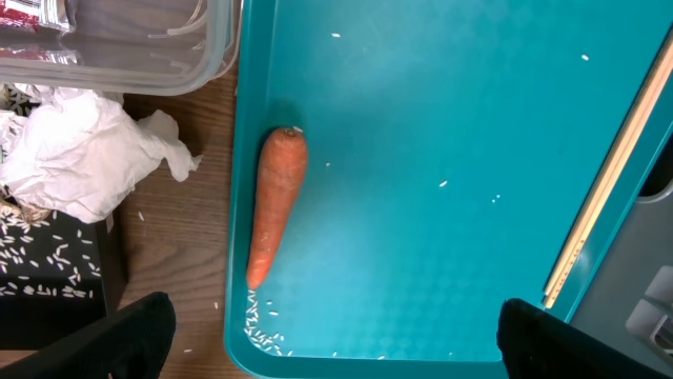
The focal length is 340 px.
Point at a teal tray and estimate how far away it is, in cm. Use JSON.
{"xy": [456, 99], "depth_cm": 23.1}
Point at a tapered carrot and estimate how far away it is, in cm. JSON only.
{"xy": [284, 158], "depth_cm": 20.7}
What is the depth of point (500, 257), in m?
0.29
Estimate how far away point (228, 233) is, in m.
0.24
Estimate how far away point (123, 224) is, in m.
0.25
